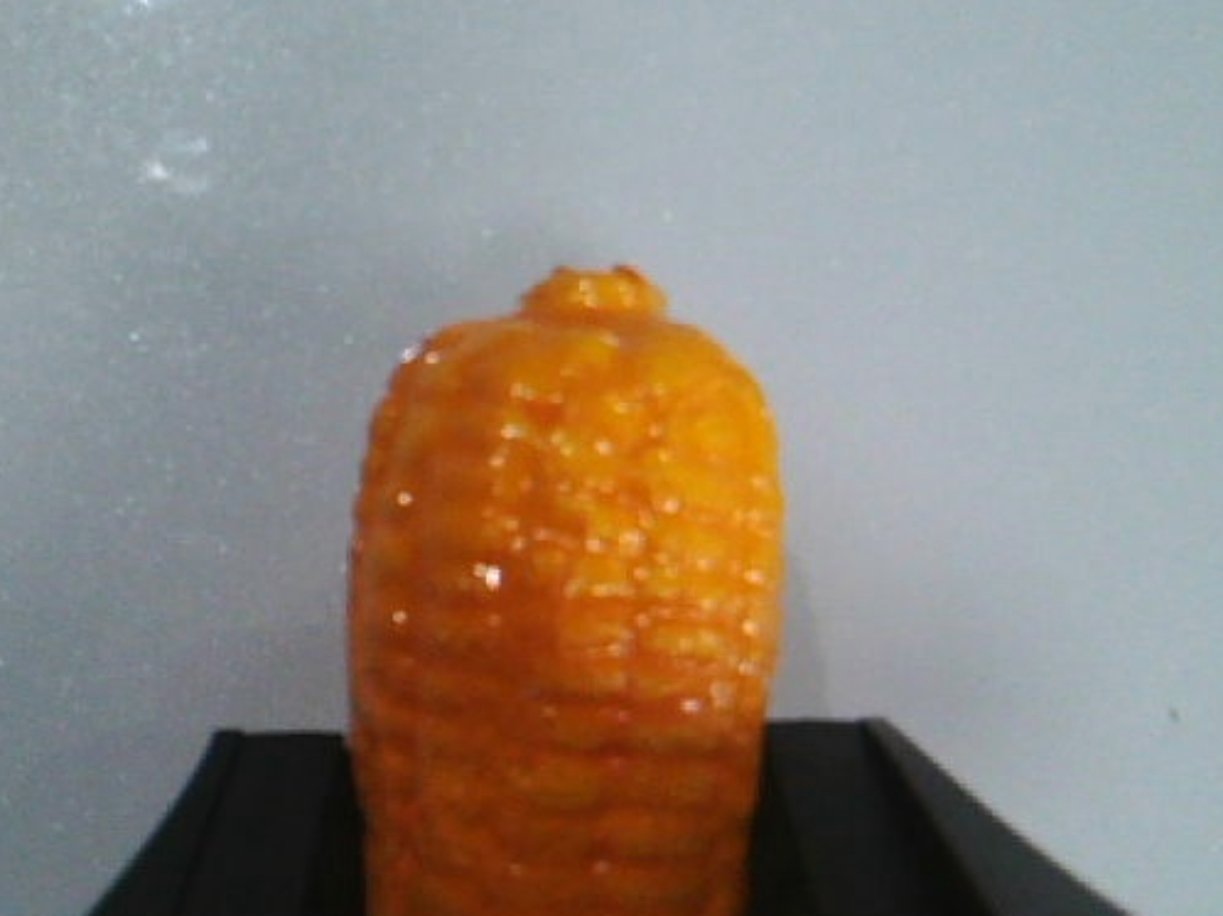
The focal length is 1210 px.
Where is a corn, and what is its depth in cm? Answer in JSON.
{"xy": [566, 715], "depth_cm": 9.7}
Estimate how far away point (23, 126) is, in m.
0.15
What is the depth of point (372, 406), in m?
0.15
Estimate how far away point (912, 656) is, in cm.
14.8
